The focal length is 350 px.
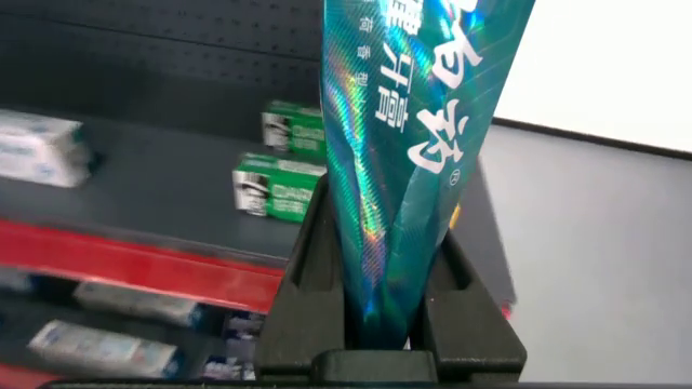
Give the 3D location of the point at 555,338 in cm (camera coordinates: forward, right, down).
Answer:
(122.3, 74.0, 50.4)

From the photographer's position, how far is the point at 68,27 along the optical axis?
508 millimetres

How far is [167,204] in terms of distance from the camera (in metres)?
0.317

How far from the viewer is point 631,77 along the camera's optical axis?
6.464 ft

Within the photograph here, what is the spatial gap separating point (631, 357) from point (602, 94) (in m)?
1.556

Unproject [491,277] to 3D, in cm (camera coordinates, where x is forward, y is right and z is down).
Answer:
(28.7, 12.0, 6.7)

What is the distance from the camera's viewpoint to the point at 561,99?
86.16 inches

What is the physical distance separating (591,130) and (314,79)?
245.3 cm

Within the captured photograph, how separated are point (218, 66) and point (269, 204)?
11.07 inches

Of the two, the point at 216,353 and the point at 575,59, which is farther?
the point at 575,59

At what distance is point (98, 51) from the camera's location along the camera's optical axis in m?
0.503

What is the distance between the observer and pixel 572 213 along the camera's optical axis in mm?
1678

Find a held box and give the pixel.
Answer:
[416,119]

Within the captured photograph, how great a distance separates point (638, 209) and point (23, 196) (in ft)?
7.353

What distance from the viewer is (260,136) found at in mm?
402

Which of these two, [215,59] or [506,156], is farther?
[506,156]

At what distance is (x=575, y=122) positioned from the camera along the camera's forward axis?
7.453 ft

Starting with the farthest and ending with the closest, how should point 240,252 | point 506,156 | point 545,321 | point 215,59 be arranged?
point 506,156
point 545,321
point 215,59
point 240,252
